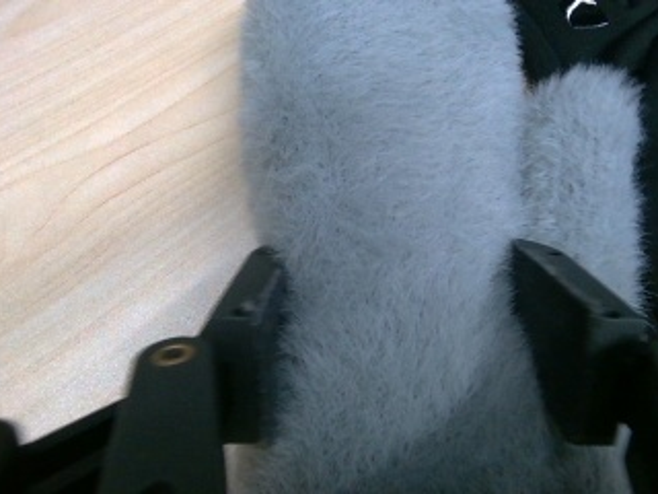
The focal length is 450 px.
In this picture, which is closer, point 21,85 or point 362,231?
point 362,231

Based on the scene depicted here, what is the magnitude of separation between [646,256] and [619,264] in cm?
1.1

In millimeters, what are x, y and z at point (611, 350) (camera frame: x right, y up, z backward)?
(43, -16, -64)

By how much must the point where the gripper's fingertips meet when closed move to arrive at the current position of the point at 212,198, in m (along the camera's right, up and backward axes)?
(-0.051, 0.021, -0.016)

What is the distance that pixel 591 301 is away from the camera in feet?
0.223

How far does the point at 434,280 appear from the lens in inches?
3.38

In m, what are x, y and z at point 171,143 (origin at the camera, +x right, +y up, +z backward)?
(-0.046, 0.031, -0.135)

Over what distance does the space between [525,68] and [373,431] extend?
0.107 metres

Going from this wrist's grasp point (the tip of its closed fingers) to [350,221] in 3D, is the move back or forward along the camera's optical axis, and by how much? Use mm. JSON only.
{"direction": "back", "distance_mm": 22}

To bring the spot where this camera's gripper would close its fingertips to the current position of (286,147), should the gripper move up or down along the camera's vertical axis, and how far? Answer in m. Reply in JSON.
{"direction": "up", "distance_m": 0.029}

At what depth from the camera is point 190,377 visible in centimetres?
6.2

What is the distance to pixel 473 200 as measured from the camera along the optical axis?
0.297ft

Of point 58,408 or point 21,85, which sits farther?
point 21,85

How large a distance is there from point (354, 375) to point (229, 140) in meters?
0.084

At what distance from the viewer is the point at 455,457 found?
7.7 centimetres

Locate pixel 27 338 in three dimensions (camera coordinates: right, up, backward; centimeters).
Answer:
(-7.5, -2.3, -11.7)

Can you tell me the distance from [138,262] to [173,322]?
20mm

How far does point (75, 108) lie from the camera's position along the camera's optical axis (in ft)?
0.461

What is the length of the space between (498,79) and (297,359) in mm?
75

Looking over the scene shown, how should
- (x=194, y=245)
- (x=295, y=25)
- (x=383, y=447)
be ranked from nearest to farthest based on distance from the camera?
(x=383, y=447), (x=295, y=25), (x=194, y=245)

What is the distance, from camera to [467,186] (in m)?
0.091

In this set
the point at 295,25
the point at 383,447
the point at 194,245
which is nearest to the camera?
the point at 383,447

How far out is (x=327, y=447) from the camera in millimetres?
78

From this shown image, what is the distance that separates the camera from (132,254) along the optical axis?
124mm

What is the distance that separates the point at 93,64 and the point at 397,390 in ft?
0.449

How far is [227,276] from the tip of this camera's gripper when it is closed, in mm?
46
